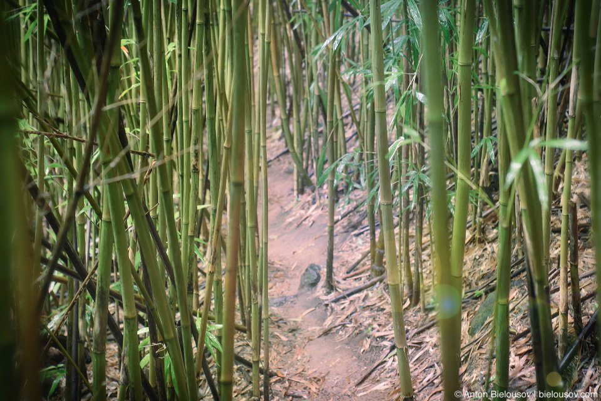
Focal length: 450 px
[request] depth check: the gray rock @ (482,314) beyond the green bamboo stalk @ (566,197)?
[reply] Yes.
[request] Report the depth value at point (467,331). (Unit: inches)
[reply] Point (467,331) sits about 113.2 in away.
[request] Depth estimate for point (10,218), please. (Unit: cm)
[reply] Depth: 105.1 cm.
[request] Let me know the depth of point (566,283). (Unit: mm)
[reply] It's 2152 mm away.
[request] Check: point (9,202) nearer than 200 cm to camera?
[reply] Yes.
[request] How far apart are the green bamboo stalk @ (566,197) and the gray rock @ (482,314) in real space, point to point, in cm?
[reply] Roughly 104.3 cm.
